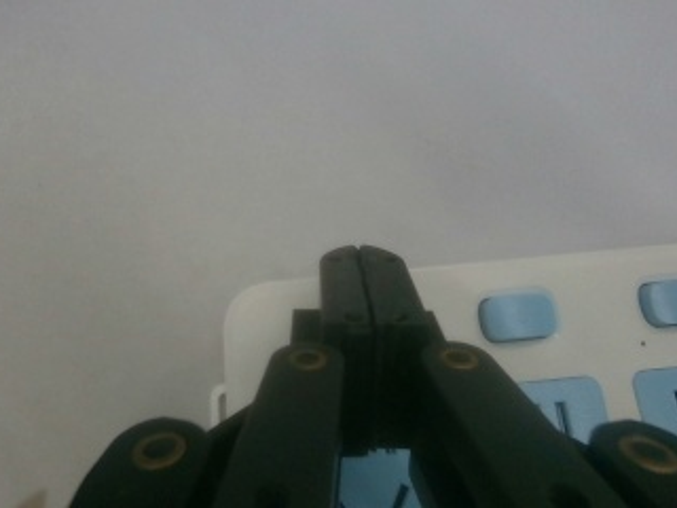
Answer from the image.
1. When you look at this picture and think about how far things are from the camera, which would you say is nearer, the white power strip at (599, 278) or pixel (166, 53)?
white power strip at (599, 278)
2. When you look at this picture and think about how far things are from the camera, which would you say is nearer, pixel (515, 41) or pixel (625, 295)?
pixel (625, 295)
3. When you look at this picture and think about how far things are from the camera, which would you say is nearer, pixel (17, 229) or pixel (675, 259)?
pixel (675, 259)
